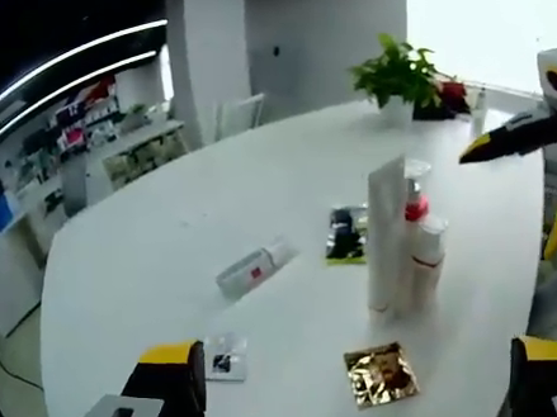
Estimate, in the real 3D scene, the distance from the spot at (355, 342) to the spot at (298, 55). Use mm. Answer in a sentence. As the crow flies, the spot at (355, 342) to the spot at (298, 55) is 3050mm.
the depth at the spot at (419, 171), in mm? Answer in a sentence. The spot at (419, 171) sits 571mm from the camera.
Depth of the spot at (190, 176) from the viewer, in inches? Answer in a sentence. Looking through the camera, the spot at (190, 176) is about 32.1in away.
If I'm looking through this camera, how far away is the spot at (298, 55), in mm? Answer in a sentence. The range from the camera to the spot at (298, 55) is 2671mm.
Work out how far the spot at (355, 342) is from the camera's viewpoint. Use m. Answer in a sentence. In this image, the depth of the spot at (355, 342) is roughly 0.253m.
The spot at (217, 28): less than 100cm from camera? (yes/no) No.
